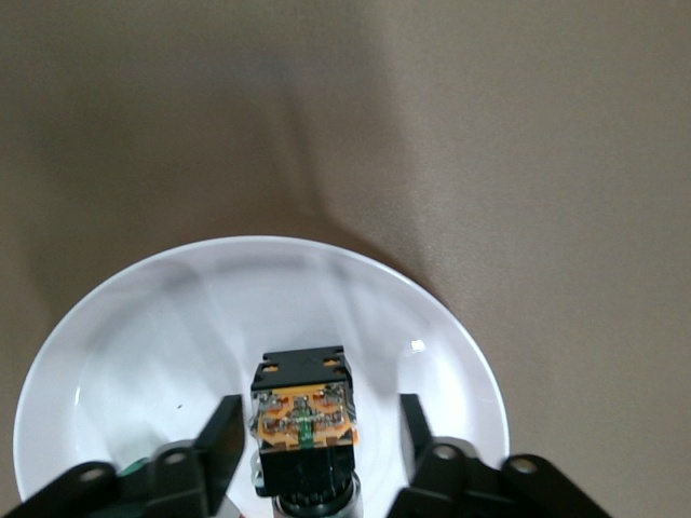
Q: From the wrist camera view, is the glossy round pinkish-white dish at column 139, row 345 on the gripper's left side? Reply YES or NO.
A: YES
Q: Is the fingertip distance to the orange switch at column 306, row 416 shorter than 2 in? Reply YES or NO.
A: YES
